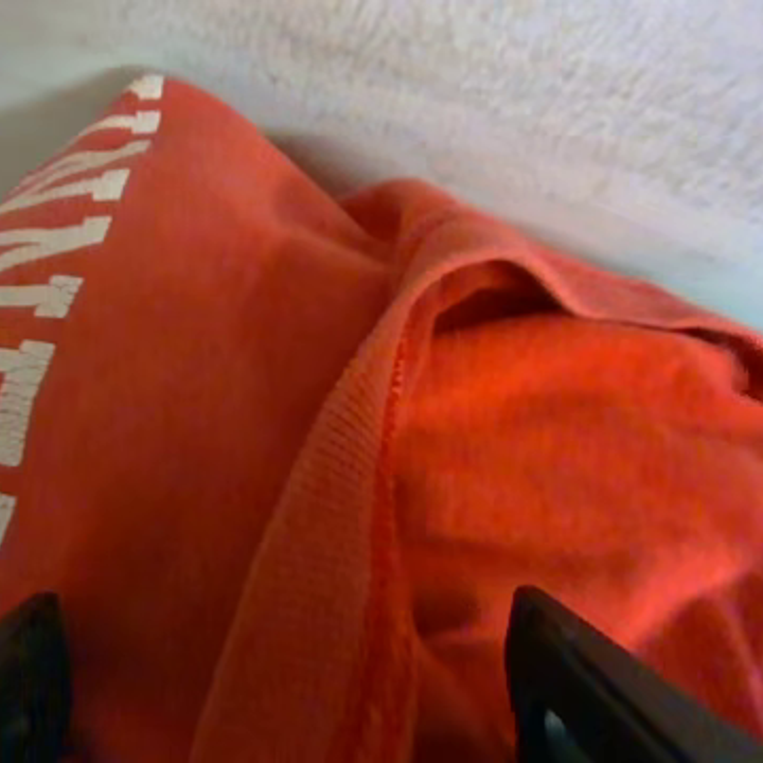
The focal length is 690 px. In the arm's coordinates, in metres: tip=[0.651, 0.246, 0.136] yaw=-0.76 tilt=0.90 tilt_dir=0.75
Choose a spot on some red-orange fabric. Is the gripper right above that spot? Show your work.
Red-orange fabric: pixel (278, 414)
Going straight down, the gripper lands at: (256, 671)
Error right in the image ≈ -0.001 m
Error up in the image ≈ 0.034 m
Image right, in the arm's axes = (cos(yaw), sin(yaw)) = (cos(-0.76), sin(-0.76)) = (0.725, -0.689)
Image up, in the arm's axes = (-sin(yaw), cos(yaw)) = (0.689, 0.725)
Move = error right * image right + error up * image up = -0.001 * (0.725, -0.689) + 0.034 * (0.689, 0.725) = (0.023, 0.025) m
Goal = tip + move = (0.651, 0.246) + (0.023, 0.025) = (0.674, 0.271) m
Distance to move = sqrt(0.023^2 + 0.025^2) = 0.034 m
Lined up (within 0.02 m)? 0.034 >= 0.02, so no
